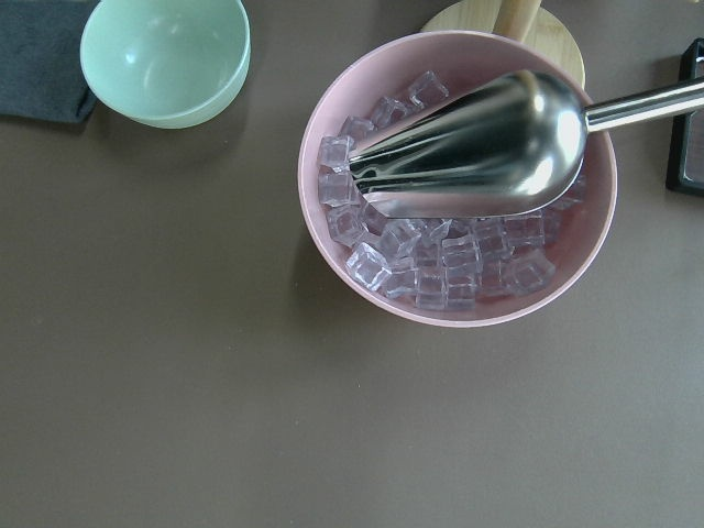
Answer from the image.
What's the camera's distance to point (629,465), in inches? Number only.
14.4
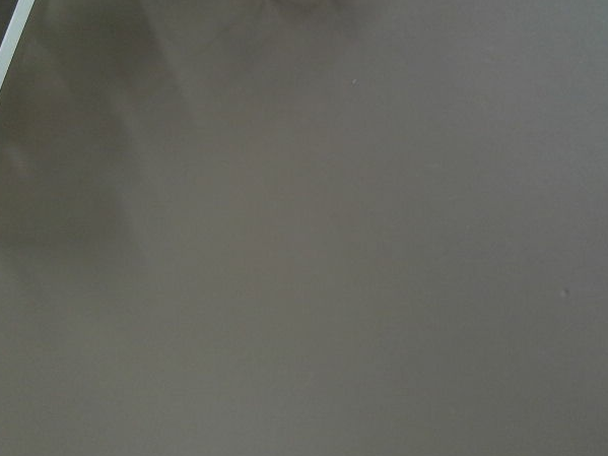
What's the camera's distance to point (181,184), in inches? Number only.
15.0
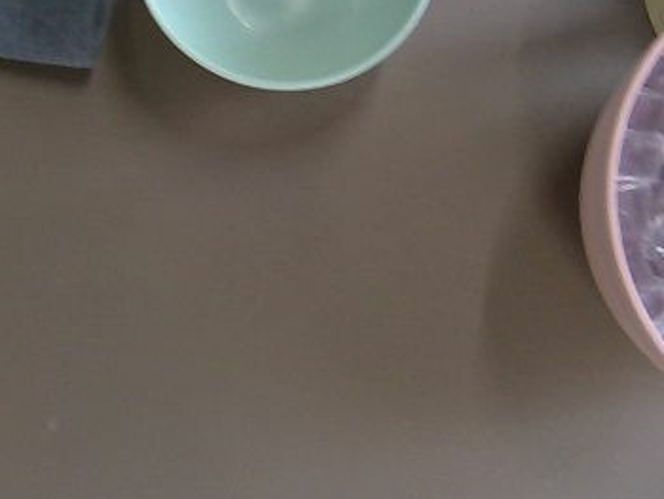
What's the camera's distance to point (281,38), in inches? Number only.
16.3
